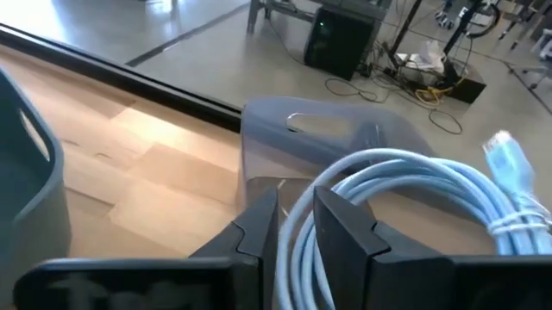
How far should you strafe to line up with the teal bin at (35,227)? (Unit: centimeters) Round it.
12 centimeters left.
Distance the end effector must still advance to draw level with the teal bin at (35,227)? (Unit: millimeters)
Roughly 8 millimeters.
